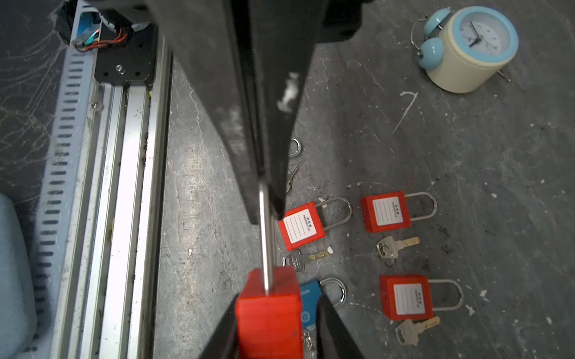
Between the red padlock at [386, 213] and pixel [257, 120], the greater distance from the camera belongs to the red padlock at [386, 213].
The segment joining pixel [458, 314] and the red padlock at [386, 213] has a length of 0.13 m.
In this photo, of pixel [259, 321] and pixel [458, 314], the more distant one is pixel [458, 314].
